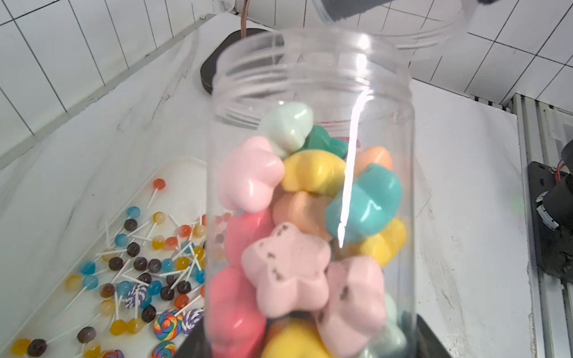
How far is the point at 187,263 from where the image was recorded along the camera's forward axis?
0.372m

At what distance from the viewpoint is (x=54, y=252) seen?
377 mm

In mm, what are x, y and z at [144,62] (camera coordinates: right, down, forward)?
(-275, -215, 609)

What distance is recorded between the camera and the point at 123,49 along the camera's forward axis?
57.3cm

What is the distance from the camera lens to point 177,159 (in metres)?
0.462

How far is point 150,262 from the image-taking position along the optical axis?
0.368 metres

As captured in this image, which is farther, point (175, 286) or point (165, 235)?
point (165, 235)

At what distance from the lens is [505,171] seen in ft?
1.647

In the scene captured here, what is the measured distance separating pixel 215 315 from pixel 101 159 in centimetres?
45.8

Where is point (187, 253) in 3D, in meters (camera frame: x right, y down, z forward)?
(-0.115, 0.081, 0.380)

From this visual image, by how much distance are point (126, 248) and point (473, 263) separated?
434 millimetres

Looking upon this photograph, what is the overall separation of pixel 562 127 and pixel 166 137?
0.745 meters

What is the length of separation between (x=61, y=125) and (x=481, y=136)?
71.6 centimetres

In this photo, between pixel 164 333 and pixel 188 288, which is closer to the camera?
pixel 164 333

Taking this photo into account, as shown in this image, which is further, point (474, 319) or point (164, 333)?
point (474, 319)

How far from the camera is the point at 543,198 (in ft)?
1.463

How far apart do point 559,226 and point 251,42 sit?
545 millimetres

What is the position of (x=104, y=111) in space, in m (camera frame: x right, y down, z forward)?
(-0.289, -0.103, 0.508)

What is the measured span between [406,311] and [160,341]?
12.81 inches

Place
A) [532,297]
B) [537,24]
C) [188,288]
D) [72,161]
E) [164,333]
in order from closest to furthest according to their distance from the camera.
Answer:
[164,333], [188,288], [532,297], [72,161], [537,24]

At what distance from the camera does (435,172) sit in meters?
0.490

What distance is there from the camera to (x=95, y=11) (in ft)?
1.635

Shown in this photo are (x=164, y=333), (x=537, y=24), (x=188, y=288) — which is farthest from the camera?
(x=537, y=24)
